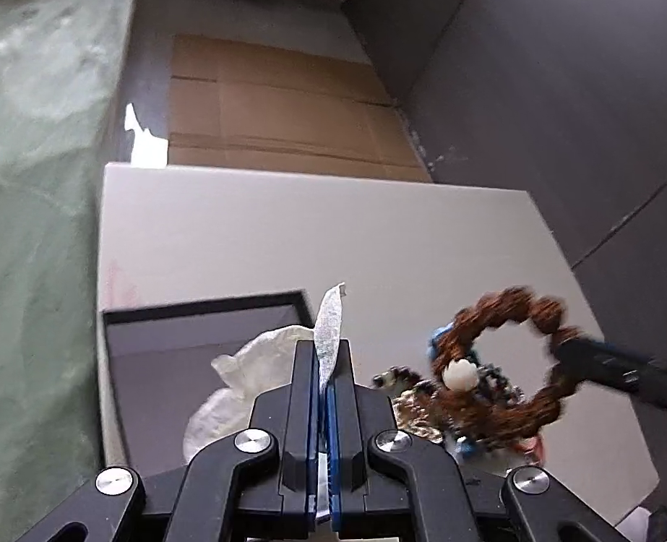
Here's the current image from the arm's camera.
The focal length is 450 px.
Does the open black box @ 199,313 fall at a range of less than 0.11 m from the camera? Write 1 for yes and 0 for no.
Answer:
0
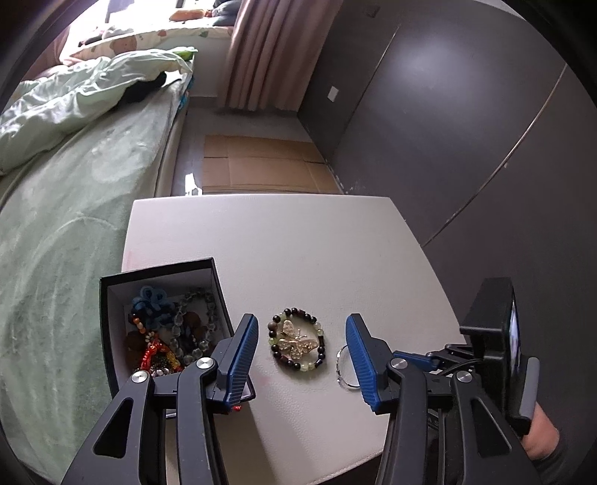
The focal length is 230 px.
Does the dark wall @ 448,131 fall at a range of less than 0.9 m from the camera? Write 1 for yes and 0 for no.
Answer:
1
